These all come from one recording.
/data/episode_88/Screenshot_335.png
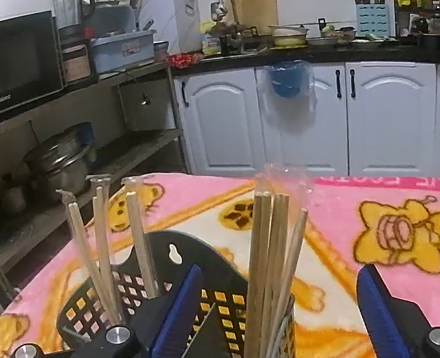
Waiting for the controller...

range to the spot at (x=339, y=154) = 149.8 cm
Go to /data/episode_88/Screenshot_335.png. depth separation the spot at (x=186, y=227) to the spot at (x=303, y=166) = 106.1 cm
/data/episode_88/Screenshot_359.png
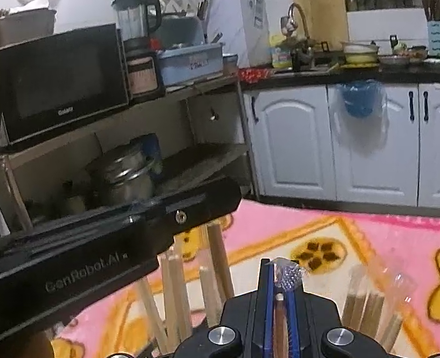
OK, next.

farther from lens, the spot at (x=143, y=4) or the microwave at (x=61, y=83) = the spot at (x=143, y=4)
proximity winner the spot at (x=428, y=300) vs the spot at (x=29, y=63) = the spot at (x=428, y=300)
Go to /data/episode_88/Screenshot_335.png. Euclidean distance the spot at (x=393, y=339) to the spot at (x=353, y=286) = 30.8 cm
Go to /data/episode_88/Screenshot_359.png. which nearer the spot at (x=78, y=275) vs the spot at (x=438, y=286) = the spot at (x=78, y=275)
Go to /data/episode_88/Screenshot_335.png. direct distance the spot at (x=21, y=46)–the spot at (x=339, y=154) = 138.9 cm
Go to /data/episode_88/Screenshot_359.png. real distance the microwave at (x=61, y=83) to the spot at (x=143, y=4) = 50.0 cm
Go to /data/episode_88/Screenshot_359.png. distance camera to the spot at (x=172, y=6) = 166.5 cm
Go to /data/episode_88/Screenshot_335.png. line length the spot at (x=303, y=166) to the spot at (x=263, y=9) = 99.0 cm
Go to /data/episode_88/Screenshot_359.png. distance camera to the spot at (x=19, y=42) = 75.7 cm
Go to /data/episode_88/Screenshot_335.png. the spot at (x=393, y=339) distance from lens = 7.1 cm
